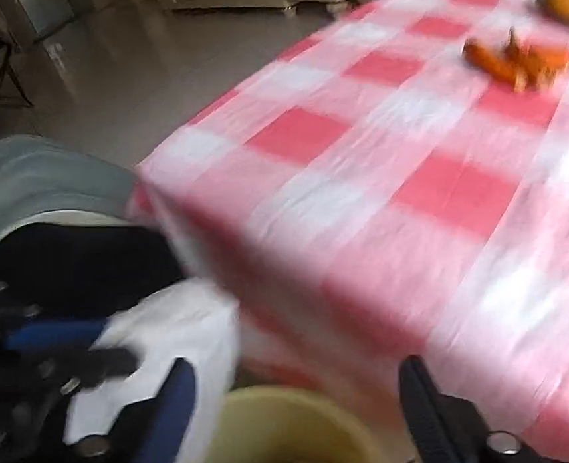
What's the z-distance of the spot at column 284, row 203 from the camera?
That's 22.5 cm.
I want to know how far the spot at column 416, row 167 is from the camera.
22.2 cm.
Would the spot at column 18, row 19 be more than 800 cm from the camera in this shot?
Nope
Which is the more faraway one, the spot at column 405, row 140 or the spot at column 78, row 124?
The spot at column 78, row 124 is the farther one.
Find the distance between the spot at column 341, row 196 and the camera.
The depth is 21.8 cm.
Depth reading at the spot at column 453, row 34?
About 33.6 cm from the camera.
